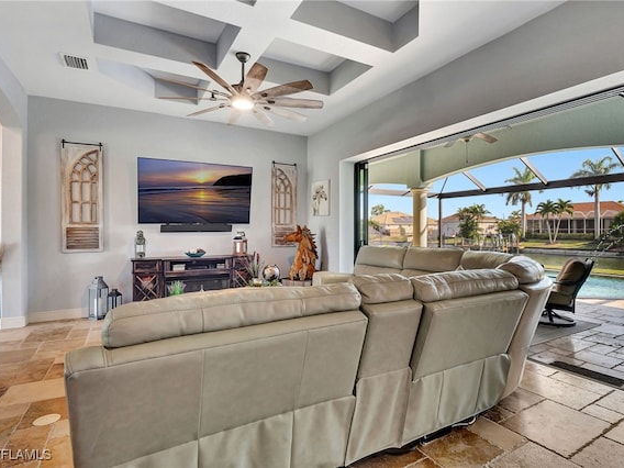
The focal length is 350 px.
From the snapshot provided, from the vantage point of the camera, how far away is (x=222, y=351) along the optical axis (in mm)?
1305

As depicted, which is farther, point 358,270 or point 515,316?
point 358,270

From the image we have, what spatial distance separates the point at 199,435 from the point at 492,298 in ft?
5.34

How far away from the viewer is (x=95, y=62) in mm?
3648

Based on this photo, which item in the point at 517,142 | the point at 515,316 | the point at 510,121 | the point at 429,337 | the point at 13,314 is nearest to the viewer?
the point at 429,337

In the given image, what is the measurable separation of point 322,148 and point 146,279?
11.0 ft

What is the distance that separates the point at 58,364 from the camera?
3.24 metres

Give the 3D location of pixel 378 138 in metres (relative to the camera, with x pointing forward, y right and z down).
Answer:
(4.48, 0.86, -1.23)

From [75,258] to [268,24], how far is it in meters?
4.01

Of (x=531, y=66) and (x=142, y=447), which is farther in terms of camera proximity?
(x=531, y=66)

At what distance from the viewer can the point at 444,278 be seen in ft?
6.24

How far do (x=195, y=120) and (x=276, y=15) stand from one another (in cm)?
317

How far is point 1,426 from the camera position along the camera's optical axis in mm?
2251

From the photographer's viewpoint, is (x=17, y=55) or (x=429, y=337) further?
(x=17, y=55)

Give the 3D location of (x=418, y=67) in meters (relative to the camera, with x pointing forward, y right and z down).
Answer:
(3.54, 1.09, -1.70)

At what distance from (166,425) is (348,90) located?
393 centimetres

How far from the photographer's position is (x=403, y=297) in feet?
5.79

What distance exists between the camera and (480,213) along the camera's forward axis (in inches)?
245

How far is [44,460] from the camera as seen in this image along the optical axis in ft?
6.32

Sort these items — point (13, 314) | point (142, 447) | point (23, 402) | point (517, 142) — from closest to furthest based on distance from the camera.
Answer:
1. point (142, 447)
2. point (23, 402)
3. point (13, 314)
4. point (517, 142)

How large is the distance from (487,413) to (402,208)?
4753 millimetres

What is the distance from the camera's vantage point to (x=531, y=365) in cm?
311

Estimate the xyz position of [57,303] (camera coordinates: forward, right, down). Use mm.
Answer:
(4770, -3339, 918)
